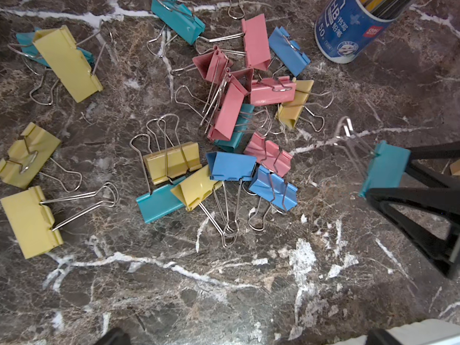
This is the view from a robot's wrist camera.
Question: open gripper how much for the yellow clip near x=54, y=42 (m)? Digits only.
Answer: 0.026

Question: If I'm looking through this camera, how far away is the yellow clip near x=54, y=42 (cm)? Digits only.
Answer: 19.4

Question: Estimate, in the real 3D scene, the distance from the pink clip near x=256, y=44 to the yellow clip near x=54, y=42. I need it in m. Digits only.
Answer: 0.185

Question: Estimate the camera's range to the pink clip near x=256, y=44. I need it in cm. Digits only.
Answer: 27.3

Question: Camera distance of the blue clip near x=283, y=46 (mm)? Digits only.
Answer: 284

